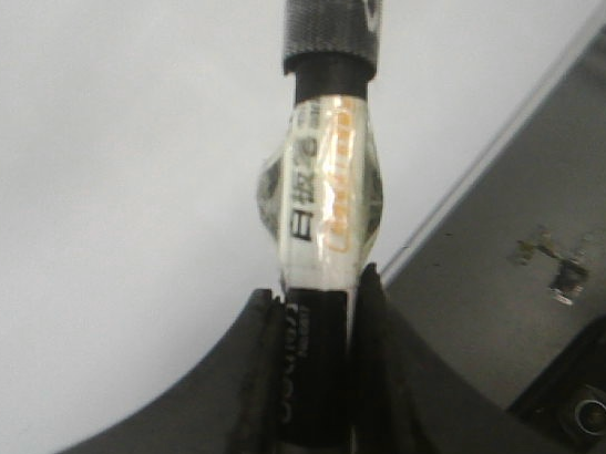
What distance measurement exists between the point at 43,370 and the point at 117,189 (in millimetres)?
122

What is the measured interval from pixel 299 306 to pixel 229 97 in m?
0.225

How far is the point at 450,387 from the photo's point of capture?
0.269ft

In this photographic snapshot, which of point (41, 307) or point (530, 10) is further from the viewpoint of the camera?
point (530, 10)

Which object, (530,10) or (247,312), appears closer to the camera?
(247,312)

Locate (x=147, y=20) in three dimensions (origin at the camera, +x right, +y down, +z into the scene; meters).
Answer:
(-0.078, -0.104, 0.273)

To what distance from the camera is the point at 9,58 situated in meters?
0.252

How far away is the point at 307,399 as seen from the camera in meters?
0.108

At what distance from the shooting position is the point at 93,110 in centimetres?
28.0

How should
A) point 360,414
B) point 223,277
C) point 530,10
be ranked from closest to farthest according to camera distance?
1. point 360,414
2. point 223,277
3. point 530,10

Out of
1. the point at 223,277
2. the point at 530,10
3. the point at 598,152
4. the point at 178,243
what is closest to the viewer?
the point at 178,243

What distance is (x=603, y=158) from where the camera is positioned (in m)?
1.037

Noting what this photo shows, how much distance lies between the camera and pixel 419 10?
35.0 centimetres

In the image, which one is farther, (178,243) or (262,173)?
(178,243)

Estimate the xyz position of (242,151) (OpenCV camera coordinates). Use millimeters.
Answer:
(-37, -46, 332)

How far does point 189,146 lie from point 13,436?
0.211m

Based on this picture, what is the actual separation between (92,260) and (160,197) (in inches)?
2.04

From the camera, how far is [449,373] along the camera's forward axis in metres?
0.087

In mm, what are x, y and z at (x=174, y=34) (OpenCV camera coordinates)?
(-67, -100, 282)

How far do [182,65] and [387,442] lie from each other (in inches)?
9.96

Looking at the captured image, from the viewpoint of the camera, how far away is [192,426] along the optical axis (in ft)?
0.225

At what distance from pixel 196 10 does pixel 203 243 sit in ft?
0.459

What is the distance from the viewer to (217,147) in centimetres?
32.2
